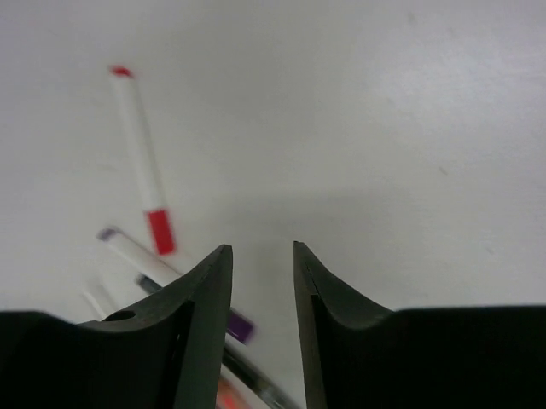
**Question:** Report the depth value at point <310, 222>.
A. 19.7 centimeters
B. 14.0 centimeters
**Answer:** A. 19.7 centimeters

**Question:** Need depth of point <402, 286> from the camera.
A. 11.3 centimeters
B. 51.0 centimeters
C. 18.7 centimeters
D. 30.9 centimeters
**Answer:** C. 18.7 centimeters

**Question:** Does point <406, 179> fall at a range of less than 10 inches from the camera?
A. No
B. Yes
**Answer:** B. Yes

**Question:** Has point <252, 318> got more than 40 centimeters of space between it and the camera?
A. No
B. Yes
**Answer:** A. No

